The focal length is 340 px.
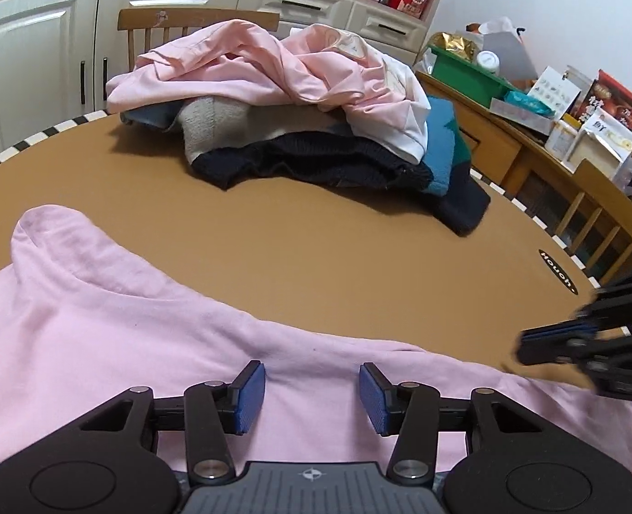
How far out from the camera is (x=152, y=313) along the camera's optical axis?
0.501ft

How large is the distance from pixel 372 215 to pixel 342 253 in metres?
0.073

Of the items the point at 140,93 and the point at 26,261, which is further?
the point at 140,93

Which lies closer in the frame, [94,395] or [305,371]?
[94,395]

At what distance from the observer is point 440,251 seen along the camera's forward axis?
315 mm

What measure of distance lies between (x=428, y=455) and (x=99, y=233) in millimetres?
208

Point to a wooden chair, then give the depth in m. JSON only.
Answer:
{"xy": [190, 20], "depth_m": 0.759}

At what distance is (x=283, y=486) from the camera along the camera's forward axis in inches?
2.12

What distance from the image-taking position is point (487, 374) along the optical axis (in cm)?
18.0

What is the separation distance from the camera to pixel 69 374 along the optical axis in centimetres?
12.5

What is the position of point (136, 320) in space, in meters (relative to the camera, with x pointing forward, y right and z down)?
(0.147, -0.087, 0.029)

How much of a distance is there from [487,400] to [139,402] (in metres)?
0.099

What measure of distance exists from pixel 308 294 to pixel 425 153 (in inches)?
8.59

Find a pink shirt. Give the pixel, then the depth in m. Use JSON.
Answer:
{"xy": [136, 335], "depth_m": 0.143}

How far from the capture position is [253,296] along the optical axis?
0.718 ft

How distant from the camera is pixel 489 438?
0.207 feet

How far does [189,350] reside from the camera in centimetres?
14.9

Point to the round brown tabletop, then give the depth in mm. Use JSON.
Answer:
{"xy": [309, 244], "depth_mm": 271}

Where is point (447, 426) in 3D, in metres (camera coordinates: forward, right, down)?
(0.087, 0.039, 0.049)

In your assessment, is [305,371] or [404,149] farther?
[404,149]
